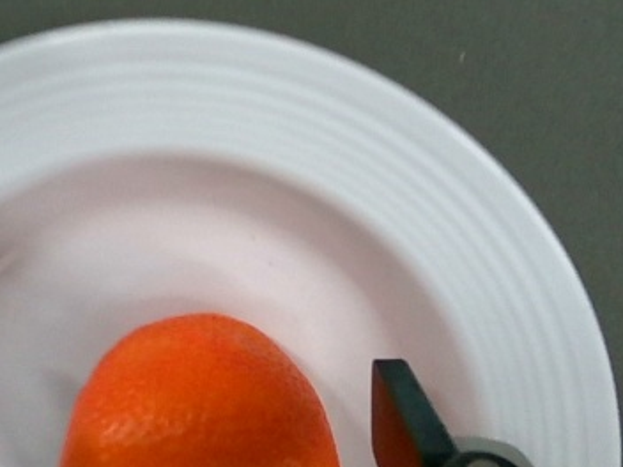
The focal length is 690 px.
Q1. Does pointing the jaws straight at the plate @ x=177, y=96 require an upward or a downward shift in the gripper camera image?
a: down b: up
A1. b

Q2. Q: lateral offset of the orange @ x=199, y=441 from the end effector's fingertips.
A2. Right by 0.7 centimetres

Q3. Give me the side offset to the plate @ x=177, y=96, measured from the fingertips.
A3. Right by 0.1 centimetres

